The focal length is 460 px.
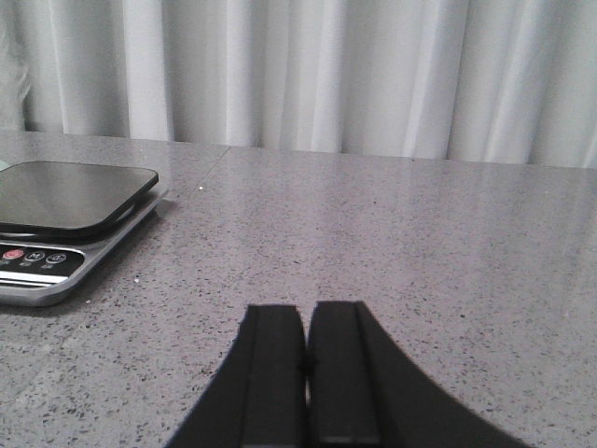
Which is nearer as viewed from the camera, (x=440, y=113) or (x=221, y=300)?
(x=221, y=300)

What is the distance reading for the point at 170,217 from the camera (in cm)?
43.3

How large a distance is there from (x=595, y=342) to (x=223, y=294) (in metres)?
0.24

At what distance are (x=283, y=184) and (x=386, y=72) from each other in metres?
0.25

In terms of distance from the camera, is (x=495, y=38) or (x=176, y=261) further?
(x=495, y=38)

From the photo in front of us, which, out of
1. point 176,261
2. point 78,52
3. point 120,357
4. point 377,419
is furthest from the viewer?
point 78,52

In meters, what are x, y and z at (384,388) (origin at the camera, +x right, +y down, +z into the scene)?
(0.014, 0.028, 0.073)

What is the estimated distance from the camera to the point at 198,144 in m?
0.70

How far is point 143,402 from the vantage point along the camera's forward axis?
0.738 ft

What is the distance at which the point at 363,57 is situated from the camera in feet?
2.15

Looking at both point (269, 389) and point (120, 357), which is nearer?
point (269, 389)

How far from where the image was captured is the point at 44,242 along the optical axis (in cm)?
32.0

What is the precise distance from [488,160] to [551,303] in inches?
15.74

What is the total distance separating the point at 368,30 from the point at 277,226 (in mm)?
360

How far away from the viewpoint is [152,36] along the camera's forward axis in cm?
65.1

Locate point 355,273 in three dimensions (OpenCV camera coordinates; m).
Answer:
(0.047, 0.047, 0.355)

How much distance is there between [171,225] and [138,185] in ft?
0.15

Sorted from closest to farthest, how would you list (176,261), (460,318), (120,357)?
(120,357)
(460,318)
(176,261)

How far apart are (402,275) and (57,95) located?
0.62 m

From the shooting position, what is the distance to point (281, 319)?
10.0 cm

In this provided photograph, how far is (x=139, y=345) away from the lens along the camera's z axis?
26.3 cm

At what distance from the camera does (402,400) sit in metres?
0.07

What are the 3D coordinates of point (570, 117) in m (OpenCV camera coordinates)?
(0.394, -0.138, 0.666)
